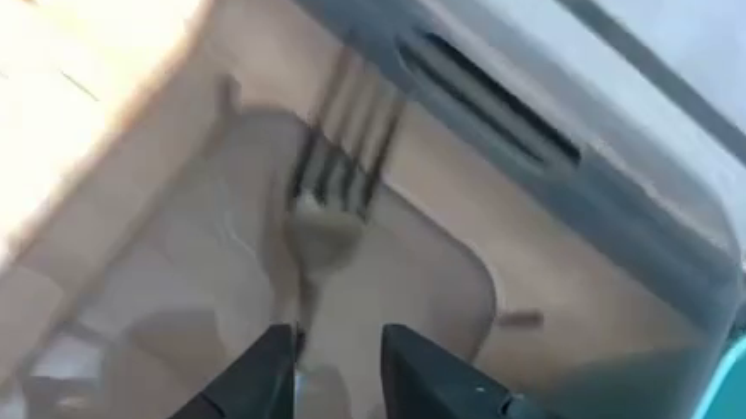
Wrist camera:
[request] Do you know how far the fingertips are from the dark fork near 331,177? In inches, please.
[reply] 3.7 in
